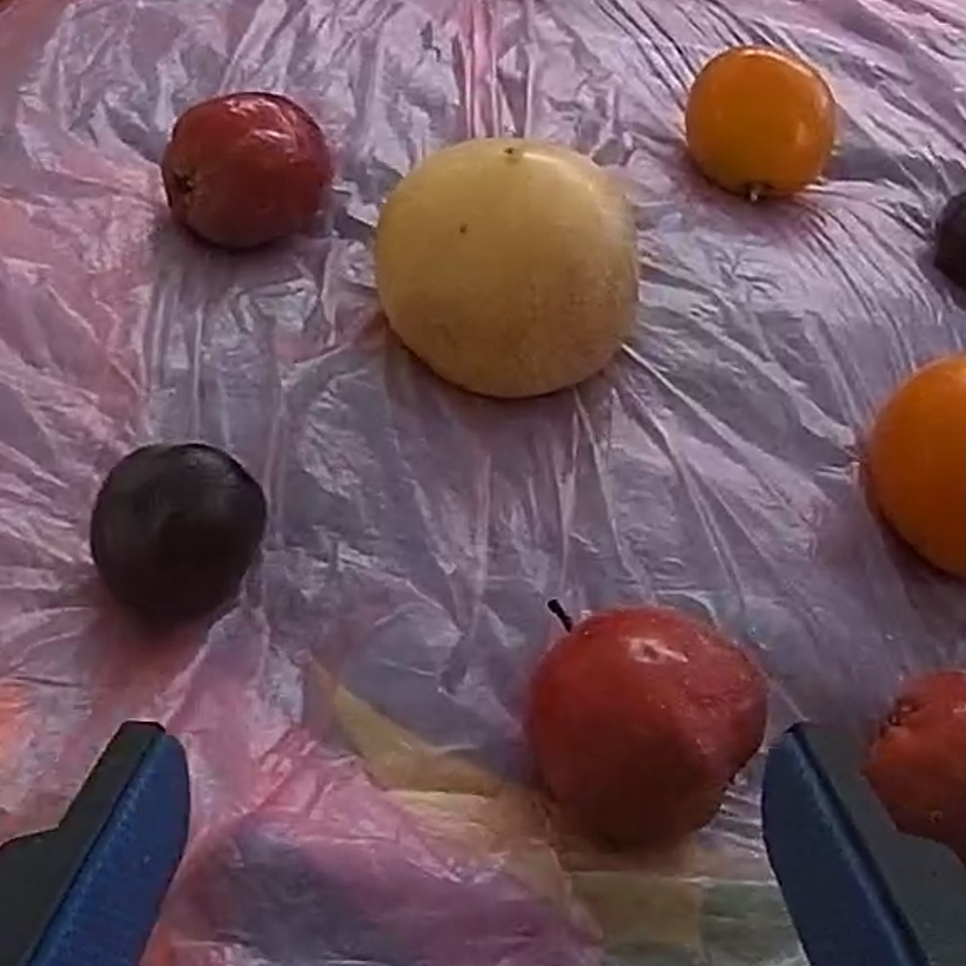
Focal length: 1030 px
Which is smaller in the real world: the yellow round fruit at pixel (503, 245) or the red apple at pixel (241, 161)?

red apple

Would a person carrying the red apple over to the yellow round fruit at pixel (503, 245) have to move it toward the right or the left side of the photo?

right

